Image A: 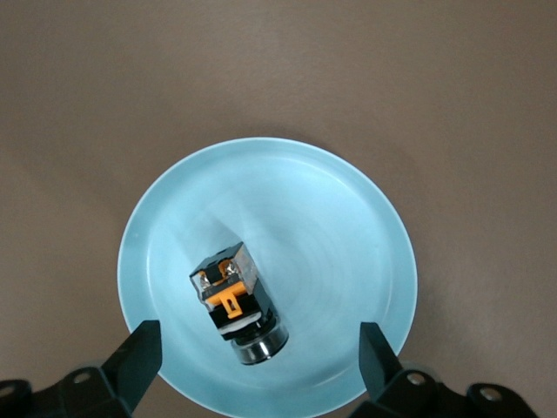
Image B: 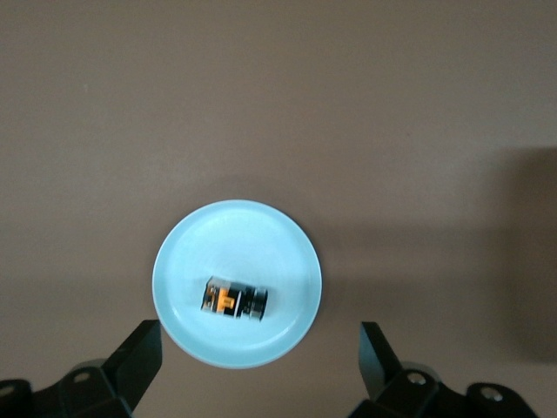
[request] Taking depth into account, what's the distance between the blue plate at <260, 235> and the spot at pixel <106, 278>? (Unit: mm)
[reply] 184
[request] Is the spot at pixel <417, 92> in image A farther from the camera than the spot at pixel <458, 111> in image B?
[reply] No.
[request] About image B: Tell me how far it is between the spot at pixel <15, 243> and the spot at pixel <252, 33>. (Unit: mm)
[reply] 359
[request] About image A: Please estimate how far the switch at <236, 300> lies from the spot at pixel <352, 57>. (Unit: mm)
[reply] 158
